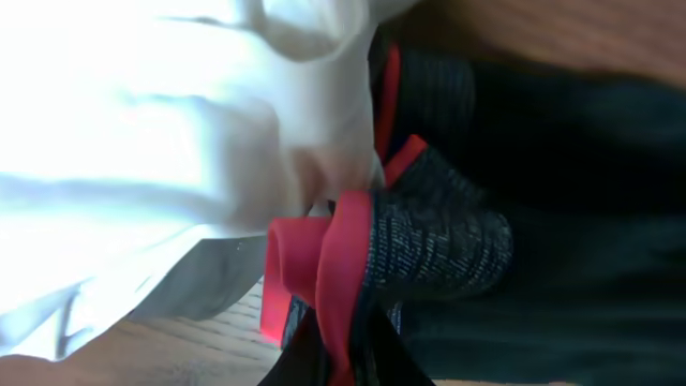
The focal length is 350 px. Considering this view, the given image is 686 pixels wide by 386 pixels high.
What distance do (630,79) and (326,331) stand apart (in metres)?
0.23

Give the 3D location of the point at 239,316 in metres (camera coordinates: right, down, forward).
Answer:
(-0.063, 0.073, 0.207)

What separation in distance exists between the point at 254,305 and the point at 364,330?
143mm

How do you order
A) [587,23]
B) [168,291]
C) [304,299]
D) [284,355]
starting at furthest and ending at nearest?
[587,23] > [168,291] > [304,299] > [284,355]

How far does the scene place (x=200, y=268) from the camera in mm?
148

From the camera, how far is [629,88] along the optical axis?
0.20 metres

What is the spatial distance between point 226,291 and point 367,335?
0.12 m

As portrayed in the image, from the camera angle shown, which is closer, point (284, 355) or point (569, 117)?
point (284, 355)

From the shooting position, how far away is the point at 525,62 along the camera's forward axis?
0.20m

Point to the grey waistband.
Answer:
[440, 232]

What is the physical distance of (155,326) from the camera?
20.5cm

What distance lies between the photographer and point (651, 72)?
20.0 centimetres

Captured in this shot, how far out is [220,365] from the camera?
0.21m

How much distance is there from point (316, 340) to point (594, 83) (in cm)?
21.7

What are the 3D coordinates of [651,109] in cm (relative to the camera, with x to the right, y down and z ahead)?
(17.5, -4.8, 19.7)

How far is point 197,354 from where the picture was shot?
208 millimetres

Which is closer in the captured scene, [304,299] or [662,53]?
[304,299]

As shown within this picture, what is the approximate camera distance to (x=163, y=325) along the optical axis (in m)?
0.20
